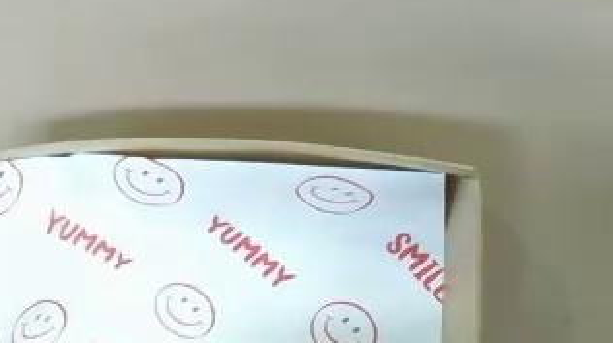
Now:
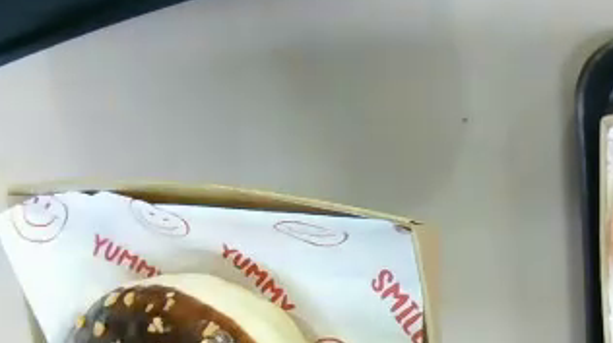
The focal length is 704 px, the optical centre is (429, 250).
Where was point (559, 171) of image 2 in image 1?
out of view
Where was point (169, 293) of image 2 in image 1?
moved
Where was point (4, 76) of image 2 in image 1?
out of view
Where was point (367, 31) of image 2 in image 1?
out of view
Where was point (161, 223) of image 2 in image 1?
moved
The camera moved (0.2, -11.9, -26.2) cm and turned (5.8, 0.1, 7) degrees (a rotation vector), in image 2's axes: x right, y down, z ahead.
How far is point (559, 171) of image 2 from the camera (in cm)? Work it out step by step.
Match in image 1: out of view, so can't triangulate
Depth by eye ~ 37.8 cm
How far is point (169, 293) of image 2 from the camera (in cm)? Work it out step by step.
Match in image 1: it moved, so can't triangulate
Depth by eye ~ 15.0 cm
